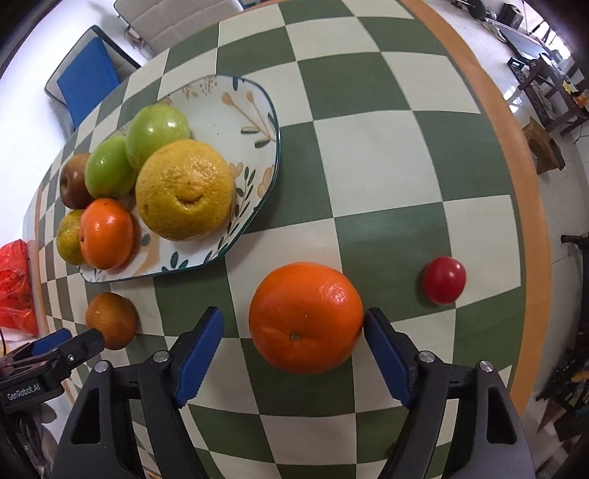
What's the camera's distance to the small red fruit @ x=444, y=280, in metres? 0.110 m
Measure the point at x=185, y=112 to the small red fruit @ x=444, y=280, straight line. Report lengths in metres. 0.230 m
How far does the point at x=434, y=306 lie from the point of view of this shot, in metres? 0.130 m
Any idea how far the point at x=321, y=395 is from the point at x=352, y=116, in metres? 0.207 m
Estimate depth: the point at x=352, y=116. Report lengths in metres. 0.142 m
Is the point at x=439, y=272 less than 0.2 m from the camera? Yes
